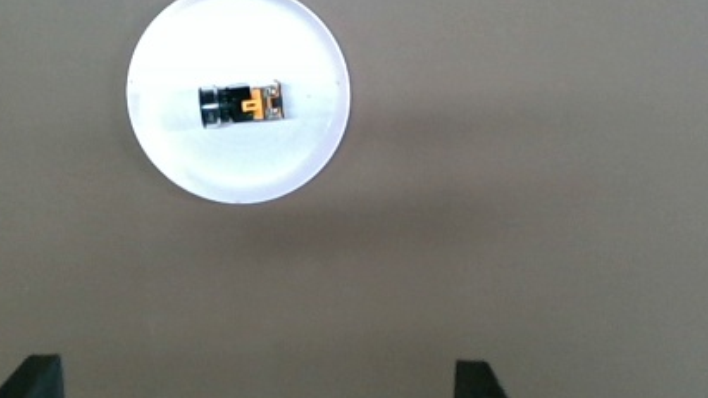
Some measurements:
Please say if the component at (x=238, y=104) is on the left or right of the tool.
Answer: left
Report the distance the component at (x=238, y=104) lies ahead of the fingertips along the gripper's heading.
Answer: ~15.3 in
